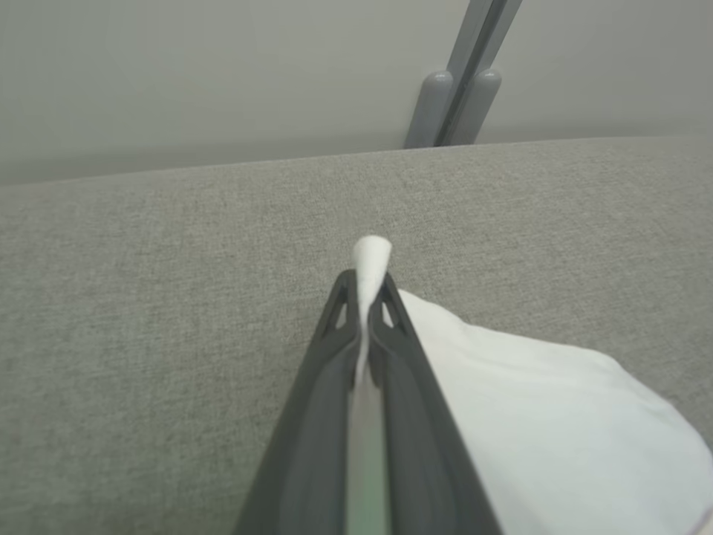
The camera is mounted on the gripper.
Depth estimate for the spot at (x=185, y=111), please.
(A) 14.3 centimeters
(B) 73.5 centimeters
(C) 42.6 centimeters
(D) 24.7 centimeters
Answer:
(C) 42.6 centimeters
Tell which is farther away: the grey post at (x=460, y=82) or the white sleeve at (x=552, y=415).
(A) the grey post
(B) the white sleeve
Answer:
(A) the grey post
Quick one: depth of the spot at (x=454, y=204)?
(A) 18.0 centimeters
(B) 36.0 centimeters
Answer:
(A) 18.0 centimeters
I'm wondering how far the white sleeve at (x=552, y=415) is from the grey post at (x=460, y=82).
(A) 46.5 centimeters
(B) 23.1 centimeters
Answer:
(A) 46.5 centimeters
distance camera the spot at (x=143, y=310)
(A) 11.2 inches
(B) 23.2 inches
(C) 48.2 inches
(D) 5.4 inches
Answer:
(D) 5.4 inches
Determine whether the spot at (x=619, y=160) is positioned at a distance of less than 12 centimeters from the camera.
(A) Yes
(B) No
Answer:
(B) No
